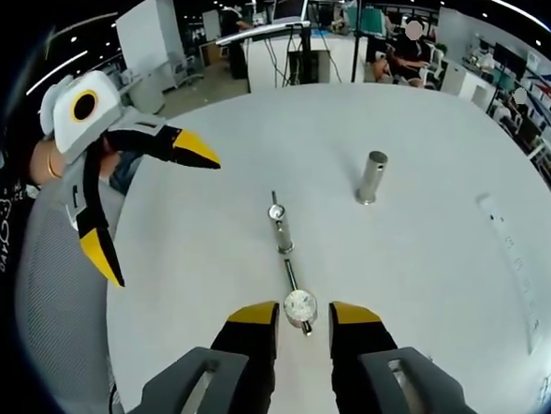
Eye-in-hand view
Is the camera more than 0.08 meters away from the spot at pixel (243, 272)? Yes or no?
Yes
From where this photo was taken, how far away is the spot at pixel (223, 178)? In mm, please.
269 millimeters
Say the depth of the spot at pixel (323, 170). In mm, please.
254 millimeters
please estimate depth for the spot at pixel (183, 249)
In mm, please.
211 millimeters
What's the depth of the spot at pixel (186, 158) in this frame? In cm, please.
15 centimeters
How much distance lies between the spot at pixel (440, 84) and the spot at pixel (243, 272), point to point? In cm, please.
368 centimeters
